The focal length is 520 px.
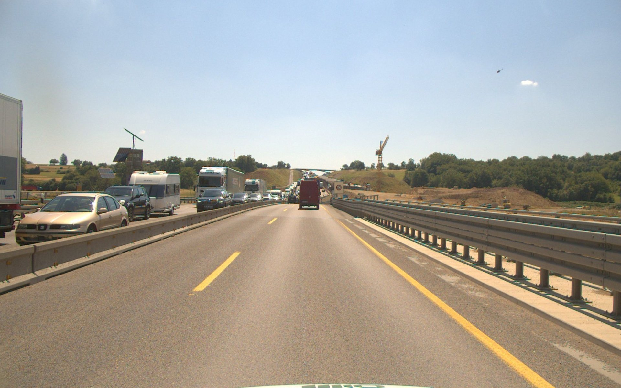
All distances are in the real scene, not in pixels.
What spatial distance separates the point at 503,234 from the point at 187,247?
28.3 ft

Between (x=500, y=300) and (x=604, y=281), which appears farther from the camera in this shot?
(x=500, y=300)

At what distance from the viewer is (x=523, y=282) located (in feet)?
29.2

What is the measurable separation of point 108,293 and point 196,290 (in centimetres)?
128

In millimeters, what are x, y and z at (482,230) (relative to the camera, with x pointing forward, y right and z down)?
(10811, 3446, 779)

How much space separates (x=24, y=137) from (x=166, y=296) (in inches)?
393

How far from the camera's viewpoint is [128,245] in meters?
13.2

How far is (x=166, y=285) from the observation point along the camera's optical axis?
856 cm

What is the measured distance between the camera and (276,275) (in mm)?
9737

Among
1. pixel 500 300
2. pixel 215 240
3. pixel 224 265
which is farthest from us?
pixel 215 240

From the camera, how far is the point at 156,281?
29.6ft

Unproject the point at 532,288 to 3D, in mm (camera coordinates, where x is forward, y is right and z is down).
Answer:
(8298, 3443, 1487)

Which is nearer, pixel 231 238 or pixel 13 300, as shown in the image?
pixel 13 300

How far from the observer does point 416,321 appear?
6395 millimetres

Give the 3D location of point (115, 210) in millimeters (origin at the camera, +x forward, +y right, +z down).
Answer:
(14799, -5677, 534)

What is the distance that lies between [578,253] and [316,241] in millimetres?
10367

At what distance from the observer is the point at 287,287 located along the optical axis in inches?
337

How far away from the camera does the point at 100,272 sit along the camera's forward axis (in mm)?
9854

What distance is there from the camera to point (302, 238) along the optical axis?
17.8 m

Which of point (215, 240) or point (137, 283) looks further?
point (215, 240)

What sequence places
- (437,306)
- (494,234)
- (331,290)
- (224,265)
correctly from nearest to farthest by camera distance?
(437,306) < (331,290) < (494,234) < (224,265)

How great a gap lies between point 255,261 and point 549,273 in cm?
604

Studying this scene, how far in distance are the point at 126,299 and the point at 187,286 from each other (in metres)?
1.24
